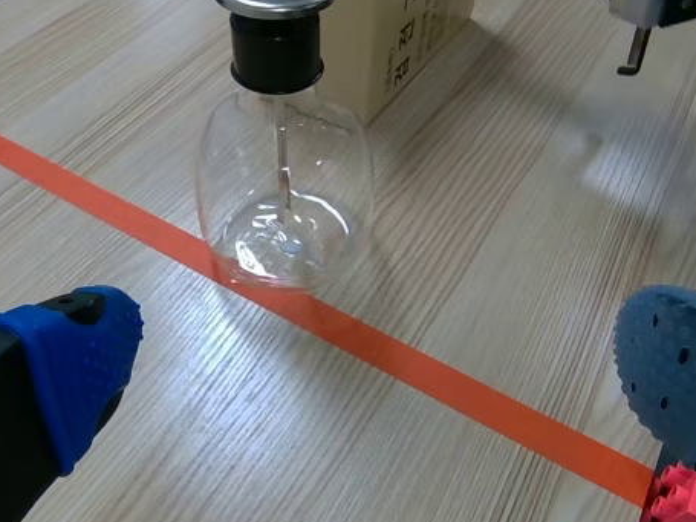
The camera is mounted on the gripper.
Q1. depth of the flask
A1. Approximately 11.1 in.

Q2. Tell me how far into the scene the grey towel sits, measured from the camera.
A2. Not in the image.

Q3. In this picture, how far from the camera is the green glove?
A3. No green glove visible.

